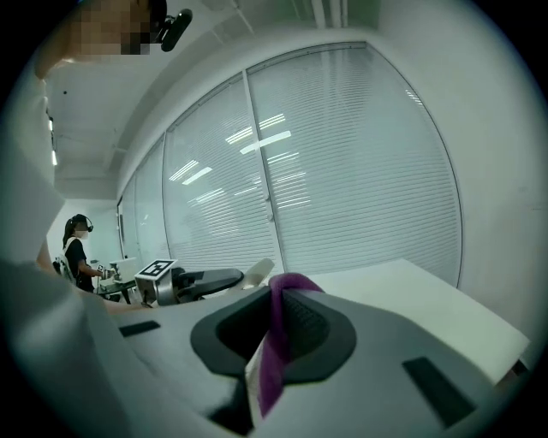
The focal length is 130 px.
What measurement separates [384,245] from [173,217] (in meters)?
1.51

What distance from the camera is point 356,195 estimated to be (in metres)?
0.54

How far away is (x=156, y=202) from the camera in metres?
1.08

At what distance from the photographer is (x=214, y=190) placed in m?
0.80

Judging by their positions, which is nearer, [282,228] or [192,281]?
[192,281]

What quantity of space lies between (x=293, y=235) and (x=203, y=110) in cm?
129.9

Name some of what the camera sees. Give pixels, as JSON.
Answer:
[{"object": "cloth", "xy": [276, 342]}]

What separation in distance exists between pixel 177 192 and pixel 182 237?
39.5 centimetres

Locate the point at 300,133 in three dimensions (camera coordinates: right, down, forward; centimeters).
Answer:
(14.5, -46.6, 60.9)

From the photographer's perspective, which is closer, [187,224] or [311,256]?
[311,256]

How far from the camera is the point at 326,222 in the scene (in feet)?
1.95

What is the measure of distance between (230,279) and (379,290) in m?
0.48

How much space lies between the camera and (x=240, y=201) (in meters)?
0.74

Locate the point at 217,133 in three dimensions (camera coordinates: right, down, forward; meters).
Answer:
(-0.416, -0.630, 0.798)

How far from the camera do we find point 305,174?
2.024 feet

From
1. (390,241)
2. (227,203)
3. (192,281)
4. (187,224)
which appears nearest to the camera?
(192,281)

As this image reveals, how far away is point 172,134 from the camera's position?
1.02 m

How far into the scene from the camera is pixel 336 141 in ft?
1.81
